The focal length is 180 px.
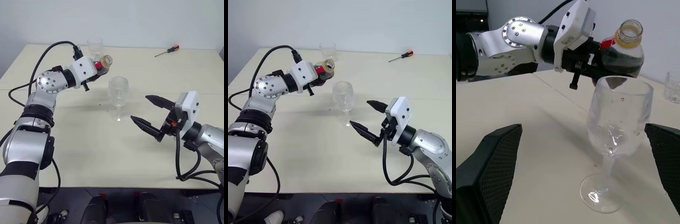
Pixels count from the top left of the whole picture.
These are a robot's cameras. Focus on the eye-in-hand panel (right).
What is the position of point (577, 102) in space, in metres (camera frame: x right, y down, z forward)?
(0.028, -0.027, 0.543)

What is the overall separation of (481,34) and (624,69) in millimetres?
211

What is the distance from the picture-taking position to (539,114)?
1.553ft

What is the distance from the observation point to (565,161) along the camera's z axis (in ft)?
1.097

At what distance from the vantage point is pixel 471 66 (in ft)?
0.838

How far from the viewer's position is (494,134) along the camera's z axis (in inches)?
3.11

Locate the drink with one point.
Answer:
[618, 66]

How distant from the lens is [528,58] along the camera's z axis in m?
0.291

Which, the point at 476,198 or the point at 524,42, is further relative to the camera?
the point at 524,42

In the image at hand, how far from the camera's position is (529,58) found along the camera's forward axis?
0.293 metres

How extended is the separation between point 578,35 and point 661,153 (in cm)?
17.8

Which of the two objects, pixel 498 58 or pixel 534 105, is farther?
pixel 534 105

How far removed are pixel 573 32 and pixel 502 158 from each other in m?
0.189

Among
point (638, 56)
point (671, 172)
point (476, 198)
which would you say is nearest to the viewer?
point (476, 198)

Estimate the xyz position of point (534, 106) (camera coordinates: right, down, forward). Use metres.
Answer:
(-0.093, -0.014, 0.505)

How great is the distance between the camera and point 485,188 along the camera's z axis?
6.0 cm

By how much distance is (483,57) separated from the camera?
26.0cm

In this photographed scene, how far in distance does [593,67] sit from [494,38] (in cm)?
15.2
